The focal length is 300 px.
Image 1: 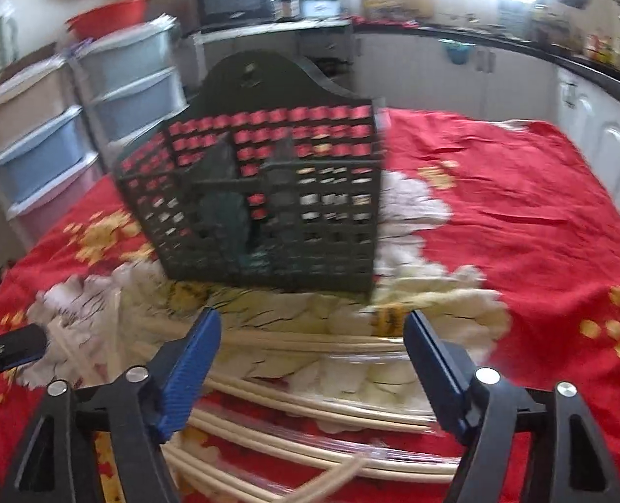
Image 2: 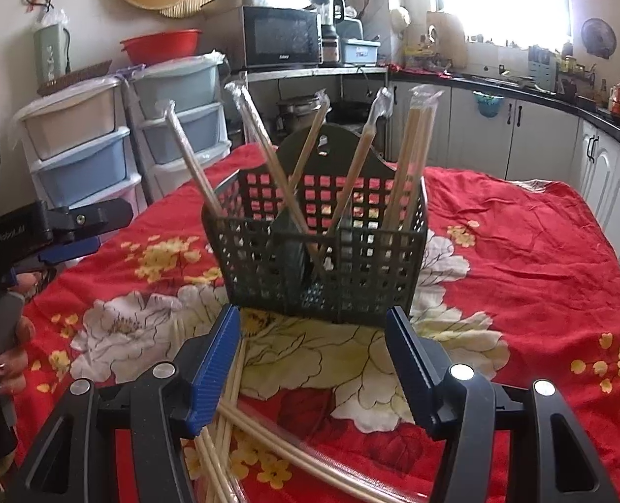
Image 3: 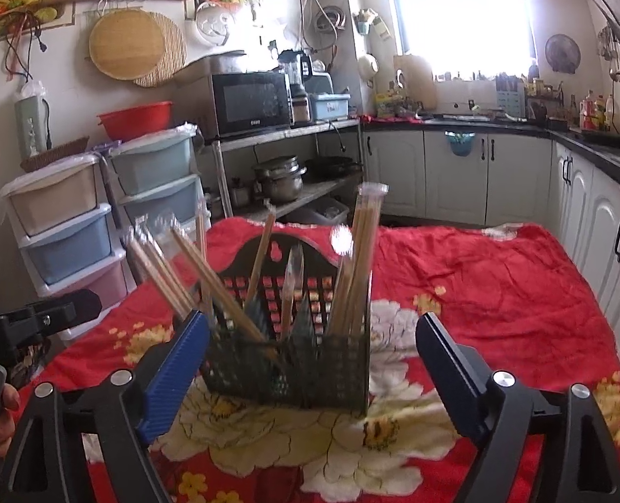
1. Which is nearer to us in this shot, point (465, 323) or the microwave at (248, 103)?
point (465, 323)
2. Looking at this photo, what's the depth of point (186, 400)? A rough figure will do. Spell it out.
twenty-nine centimetres
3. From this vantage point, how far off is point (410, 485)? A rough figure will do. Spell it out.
eighteen centimetres
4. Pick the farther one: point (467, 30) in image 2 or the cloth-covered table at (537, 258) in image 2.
point (467, 30) in image 2
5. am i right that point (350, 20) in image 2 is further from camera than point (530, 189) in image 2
yes
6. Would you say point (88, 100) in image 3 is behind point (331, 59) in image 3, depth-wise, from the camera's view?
no
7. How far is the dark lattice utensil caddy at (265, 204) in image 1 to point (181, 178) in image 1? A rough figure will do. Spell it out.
six centimetres
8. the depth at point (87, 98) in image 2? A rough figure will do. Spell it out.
sixty centimetres
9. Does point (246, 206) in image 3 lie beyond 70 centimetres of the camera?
yes
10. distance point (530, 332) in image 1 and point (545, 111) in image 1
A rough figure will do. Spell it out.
one hundred seventy-seven centimetres
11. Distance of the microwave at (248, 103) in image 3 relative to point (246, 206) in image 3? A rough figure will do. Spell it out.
fifty-two centimetres
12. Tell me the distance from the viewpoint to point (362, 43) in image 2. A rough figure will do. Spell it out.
one hundred forty-five centimetres
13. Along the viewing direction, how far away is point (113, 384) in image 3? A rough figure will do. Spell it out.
seven centimetres
